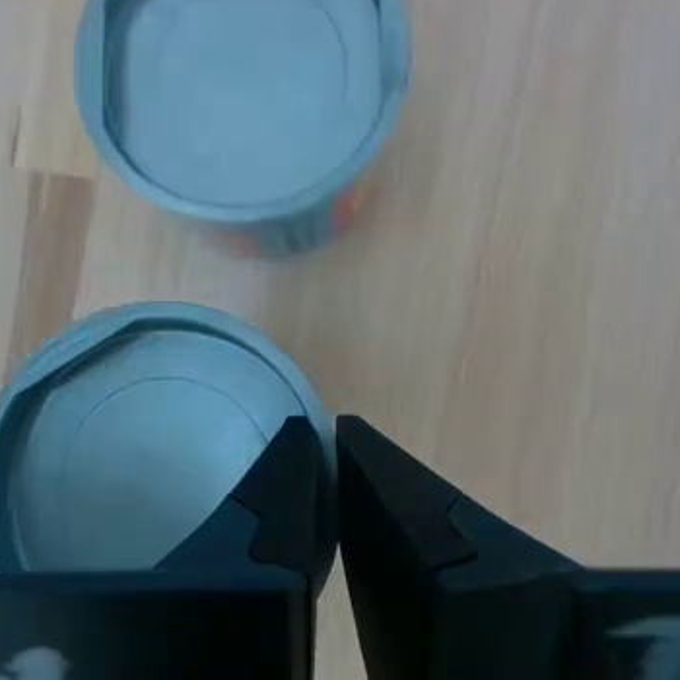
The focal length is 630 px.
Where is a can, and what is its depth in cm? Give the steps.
Location: (241, 74)
Edges: (82, 118), (397, 118)
Size in pixels = 397 - 82 = 315 px
True size ≈ 6.0 cm
Depth = focal length * true size / size in pixels = 630 * 6.0 / 315 = 12.0 cm
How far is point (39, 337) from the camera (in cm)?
22.7
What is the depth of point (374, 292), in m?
0.216
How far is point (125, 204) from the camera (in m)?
0.225
